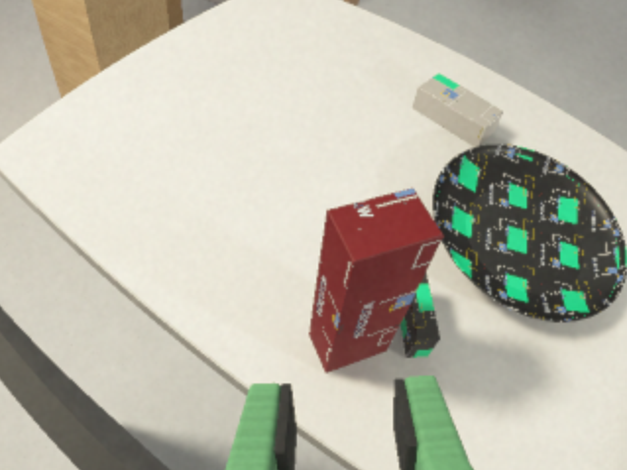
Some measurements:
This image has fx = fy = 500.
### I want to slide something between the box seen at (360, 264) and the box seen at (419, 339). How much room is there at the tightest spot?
1.6 cm

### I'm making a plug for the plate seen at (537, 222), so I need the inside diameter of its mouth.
21.9 cm

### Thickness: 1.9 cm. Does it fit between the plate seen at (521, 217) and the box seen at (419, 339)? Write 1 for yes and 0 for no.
1

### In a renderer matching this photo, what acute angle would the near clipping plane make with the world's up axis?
54 degrees

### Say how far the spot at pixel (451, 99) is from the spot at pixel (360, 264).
37.3 cm

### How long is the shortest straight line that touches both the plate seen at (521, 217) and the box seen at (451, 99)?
2.0 cm

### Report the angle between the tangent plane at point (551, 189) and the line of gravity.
67 degrees

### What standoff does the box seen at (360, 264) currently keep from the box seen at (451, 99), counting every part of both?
26.3 cm

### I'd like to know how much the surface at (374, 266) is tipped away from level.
89 degrees

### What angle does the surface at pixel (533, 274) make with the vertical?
90 degrees

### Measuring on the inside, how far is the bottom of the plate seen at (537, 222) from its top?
2.6 cm

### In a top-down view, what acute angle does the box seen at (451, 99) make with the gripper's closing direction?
42 degrees

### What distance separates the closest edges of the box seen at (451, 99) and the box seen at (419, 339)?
21.8 cm

